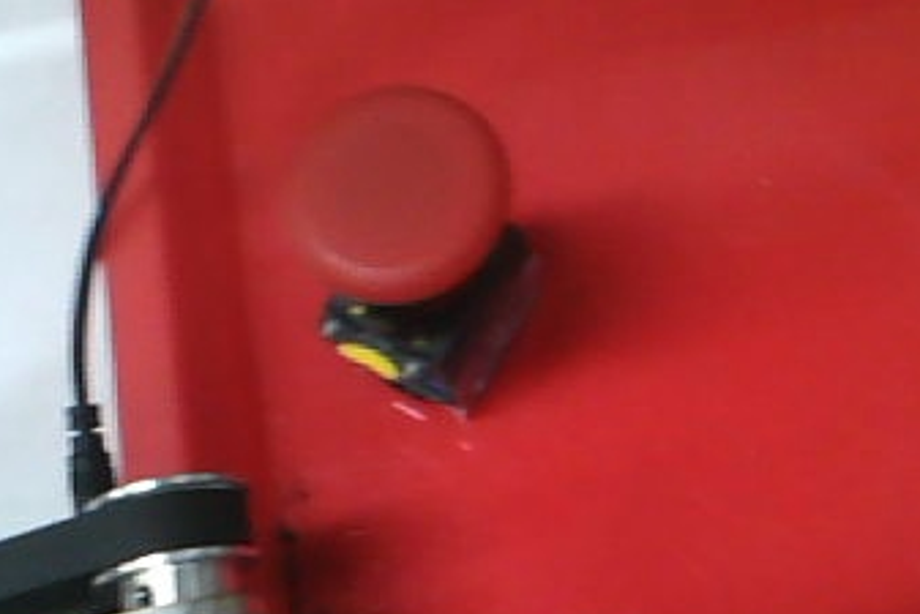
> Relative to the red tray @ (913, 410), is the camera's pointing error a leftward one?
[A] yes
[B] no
A
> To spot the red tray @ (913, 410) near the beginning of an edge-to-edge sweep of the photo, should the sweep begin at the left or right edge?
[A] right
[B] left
A
